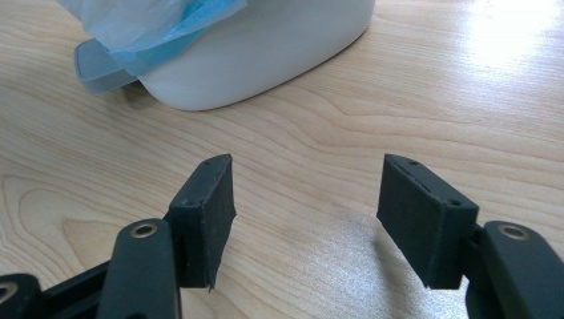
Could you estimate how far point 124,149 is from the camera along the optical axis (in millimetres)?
174

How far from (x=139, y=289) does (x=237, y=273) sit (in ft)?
0.233

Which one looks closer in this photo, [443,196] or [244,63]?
[443,196]

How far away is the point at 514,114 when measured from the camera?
0.140 meters

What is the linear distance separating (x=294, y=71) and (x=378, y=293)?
13.0cm

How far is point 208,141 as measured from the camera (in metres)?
0.165

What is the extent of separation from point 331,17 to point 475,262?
149 millimetres

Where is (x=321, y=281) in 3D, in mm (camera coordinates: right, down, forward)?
(15, 46, 108)

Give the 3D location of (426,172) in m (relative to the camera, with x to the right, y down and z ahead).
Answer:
(0.042, 0.004, 0.083)

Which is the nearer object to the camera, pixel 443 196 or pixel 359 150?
pixel 443 196

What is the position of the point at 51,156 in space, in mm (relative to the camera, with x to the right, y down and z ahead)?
(-146, -2, 182)

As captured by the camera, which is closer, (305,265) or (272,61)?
(305,265)

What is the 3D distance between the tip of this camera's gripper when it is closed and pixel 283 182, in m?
0.028

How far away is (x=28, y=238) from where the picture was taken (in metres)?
0.144

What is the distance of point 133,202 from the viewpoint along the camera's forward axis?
5.78 inches

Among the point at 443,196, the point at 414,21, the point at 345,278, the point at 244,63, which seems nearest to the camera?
the point at 443,196

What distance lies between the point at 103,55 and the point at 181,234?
17.6 cm

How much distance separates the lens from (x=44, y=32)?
0.323 m

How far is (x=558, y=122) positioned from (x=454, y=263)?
0.372ft

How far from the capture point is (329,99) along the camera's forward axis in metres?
0.170

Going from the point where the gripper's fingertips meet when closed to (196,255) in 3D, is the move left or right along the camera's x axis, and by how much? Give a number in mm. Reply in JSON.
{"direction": "left", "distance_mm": 29}

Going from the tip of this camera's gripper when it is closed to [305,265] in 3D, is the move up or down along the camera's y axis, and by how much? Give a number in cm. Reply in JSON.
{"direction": "down", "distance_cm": 3.5}

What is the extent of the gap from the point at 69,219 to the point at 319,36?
0.170m

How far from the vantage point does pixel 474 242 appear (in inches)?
2.63

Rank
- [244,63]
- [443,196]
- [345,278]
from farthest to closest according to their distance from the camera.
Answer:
[244,63]
[345,278]
[443,196]

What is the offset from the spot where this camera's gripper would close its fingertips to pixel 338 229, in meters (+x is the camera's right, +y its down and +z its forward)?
(0.015, 0.022, 0.007)

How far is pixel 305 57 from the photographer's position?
176 millimetres
